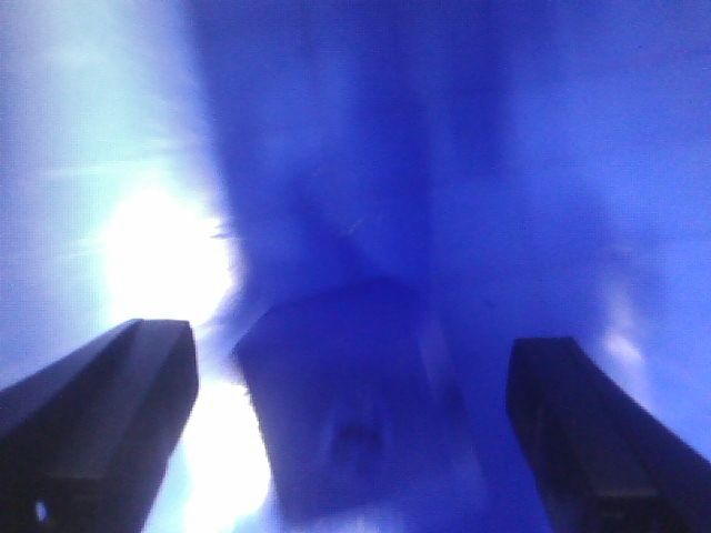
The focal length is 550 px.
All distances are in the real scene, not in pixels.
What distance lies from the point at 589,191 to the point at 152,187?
14.0cm

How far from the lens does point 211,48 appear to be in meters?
0.177

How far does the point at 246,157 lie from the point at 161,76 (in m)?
0.037

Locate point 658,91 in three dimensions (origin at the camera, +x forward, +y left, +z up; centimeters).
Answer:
(17.9, -10.2, 4.9)

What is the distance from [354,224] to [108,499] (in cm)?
11.6

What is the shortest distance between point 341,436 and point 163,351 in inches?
1.65

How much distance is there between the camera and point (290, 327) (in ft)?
0.440

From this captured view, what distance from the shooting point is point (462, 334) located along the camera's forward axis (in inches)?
6.88

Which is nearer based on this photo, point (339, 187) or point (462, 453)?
point (462, 453)

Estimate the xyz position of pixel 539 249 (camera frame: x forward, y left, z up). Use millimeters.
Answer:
(177, -63, -2)

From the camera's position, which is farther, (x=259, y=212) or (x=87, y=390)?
(x=259, y=212)

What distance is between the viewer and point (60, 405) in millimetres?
80

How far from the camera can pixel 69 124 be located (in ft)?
0.575

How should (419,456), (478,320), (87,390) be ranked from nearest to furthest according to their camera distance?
(87,390)
(419,456)
(478,320)

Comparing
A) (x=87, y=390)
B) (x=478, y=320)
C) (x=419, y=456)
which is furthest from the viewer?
(x=478, y=320)

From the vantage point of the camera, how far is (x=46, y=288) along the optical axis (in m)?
0.173

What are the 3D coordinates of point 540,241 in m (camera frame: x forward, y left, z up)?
(0.177, -0.064, 0.000)

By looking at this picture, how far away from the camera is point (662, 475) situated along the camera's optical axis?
0.238 feet

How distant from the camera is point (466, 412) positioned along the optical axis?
17.4 centimetres

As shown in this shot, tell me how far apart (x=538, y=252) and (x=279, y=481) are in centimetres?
10.8

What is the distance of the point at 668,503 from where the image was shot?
0.224 feet

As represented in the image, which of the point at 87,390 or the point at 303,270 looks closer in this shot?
the point at 87,390
